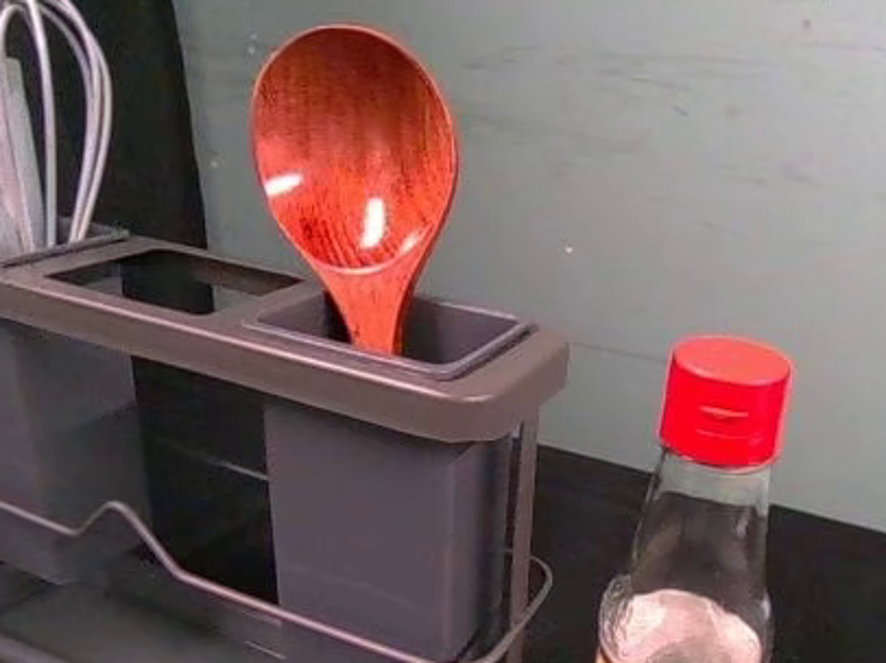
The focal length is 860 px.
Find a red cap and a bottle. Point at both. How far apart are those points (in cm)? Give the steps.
Red cap: pixel (727, 382), depth ≈ 19.4 cm
Bottle: pixel (684, 618), depth ≈ 21.9 cm
Difference in the image plane ≈ 6.0 cm
Depth difference = 21.9 − 19.4 = 2.5 cm
Distance = √(difference in the image plane² + depth difference²) = √(6.0² + 2.5²) = 6.5 cm
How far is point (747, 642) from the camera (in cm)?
22.2
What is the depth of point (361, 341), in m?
0.249
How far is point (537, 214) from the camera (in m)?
0.787
